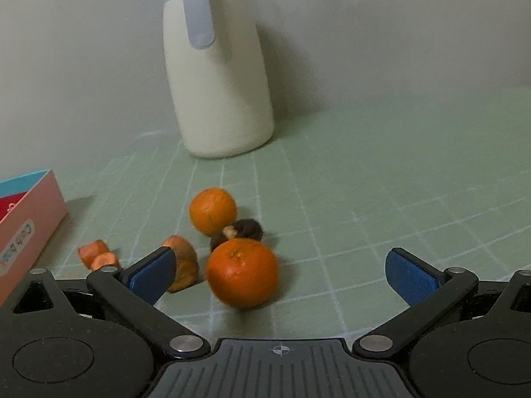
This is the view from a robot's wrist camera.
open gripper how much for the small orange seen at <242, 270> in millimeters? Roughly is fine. That'd be about 41 mm.
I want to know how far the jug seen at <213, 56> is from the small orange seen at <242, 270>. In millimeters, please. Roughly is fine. approx 261 mm
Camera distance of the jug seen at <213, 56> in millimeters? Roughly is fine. About 344 mm.
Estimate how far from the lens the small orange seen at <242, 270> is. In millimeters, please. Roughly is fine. It's 167 mm away.
